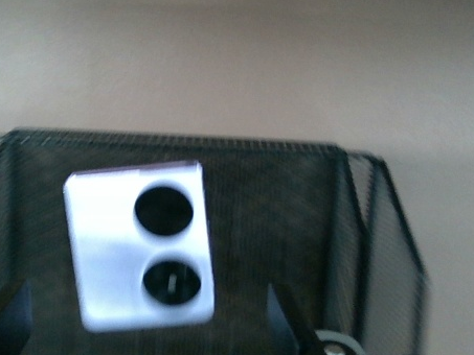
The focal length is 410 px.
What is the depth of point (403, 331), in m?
0.19
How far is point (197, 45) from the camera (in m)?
0.29
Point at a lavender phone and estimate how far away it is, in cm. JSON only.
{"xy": [147, 304], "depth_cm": 21.6}
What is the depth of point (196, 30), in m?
0.29
